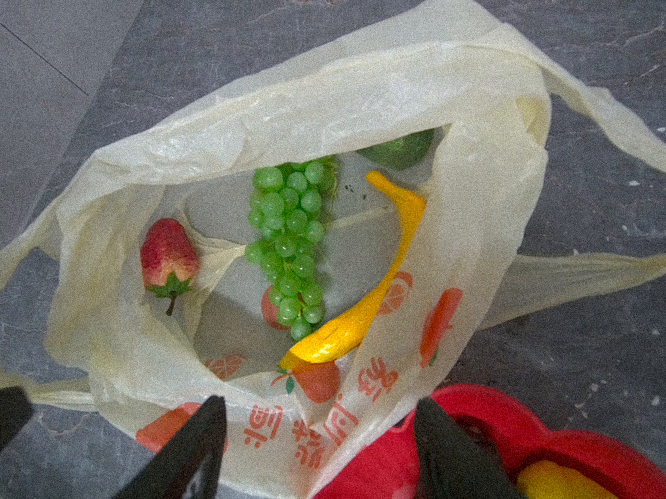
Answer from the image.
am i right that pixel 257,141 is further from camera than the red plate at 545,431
Nope

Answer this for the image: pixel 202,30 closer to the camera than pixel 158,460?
Nope

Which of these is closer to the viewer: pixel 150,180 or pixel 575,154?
Pixel 150,180

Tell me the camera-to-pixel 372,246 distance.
~269 mm

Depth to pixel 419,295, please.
~174 mm

